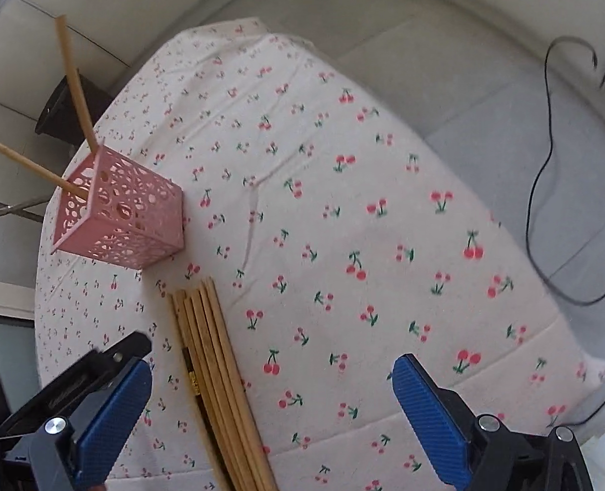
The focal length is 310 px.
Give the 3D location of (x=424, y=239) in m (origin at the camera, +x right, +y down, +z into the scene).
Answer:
(0.076, -0.005, 0.182)

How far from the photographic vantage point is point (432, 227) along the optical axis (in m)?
0.181

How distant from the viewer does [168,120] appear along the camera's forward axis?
32.1 centimetres

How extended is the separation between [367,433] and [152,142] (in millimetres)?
366

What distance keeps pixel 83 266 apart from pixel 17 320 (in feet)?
0.941

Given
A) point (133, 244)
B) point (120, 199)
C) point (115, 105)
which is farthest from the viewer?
point (115, 105)

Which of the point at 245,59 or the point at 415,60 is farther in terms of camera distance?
the point at 415,60

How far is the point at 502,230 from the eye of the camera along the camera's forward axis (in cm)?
16.4

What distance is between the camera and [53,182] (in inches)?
8.03

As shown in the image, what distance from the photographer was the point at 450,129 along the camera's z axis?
0.459 meters

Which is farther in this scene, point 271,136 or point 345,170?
point 271,136

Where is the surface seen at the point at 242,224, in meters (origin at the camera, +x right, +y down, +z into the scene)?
(-0.048, -0.017, 0.242)

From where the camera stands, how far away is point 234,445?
0.186 metres

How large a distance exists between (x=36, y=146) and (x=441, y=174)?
1.252m

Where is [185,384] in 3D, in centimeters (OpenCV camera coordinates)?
(-9.7, 11.6, 22.6)

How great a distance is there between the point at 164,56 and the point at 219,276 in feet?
1.317

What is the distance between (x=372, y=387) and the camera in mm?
170

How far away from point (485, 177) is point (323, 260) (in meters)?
0.368

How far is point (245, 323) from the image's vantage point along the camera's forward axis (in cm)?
21.7

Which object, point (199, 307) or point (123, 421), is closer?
point (123, 421)

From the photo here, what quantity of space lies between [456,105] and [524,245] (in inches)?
10.62

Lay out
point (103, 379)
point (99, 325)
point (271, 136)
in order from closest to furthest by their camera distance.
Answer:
point (103, 379)
point (271, 136)
point (99, 325)

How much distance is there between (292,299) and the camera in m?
0.207
